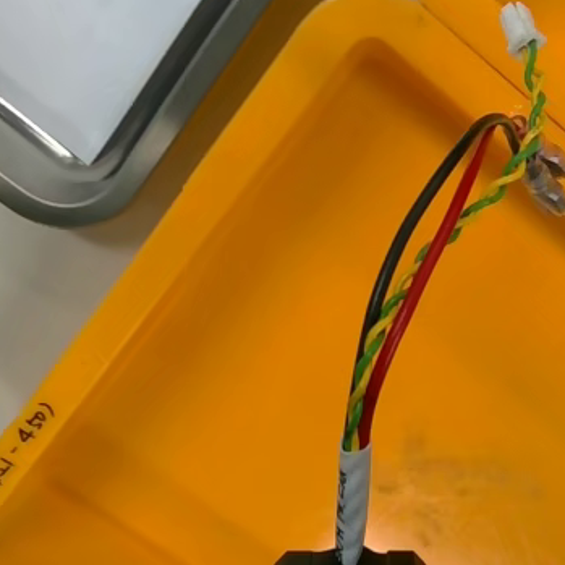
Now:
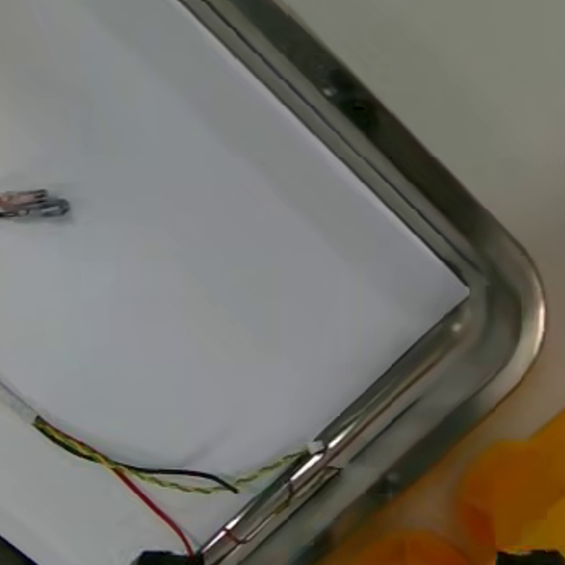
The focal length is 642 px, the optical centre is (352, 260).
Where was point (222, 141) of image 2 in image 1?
out of view
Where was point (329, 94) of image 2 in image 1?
out of view
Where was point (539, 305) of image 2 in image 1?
out of view
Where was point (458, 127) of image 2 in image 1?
out of view
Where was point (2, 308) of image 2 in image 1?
out of view
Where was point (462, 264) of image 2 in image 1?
out of view
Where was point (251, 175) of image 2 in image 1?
out of view
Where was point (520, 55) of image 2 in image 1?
out of view
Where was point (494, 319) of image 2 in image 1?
out of view
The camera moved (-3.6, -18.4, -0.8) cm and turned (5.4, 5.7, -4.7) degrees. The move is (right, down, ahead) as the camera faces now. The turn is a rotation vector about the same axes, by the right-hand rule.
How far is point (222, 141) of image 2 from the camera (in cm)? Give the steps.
Same point in image 1: out of view, so can't triangulate
Depth by eye ~ 23.4 cm
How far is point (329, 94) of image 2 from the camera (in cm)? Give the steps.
Same point in image 1: out of view, so can't triangulate
Depth by eye ~ 20.5 cm
